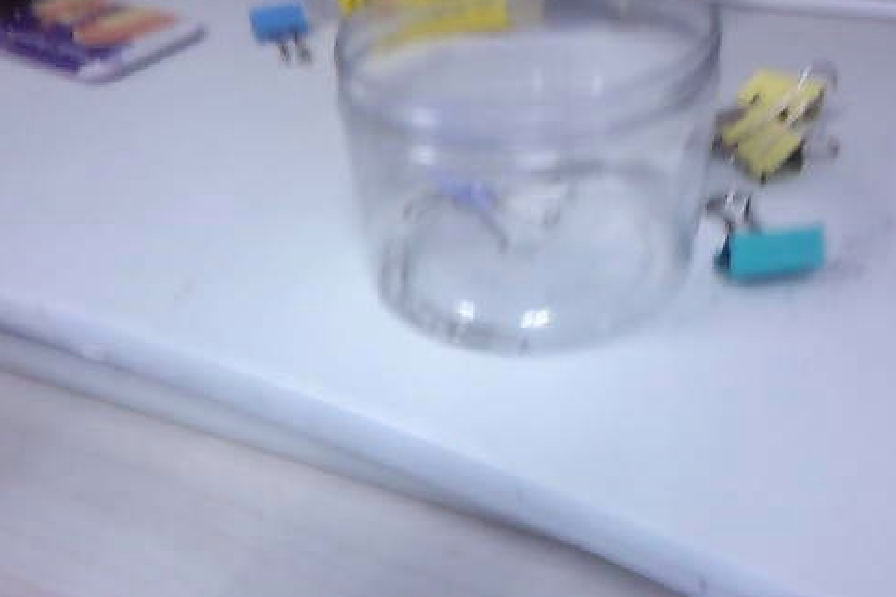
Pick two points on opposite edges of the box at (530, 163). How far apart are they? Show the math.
Actual size ≈ 9.4 cm
Opposite edges: (353, 163), (711, 163)
Apparent size = 711 - 353 = 358 px
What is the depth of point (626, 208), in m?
0.211
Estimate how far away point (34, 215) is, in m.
0.303
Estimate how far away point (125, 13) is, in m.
0.438
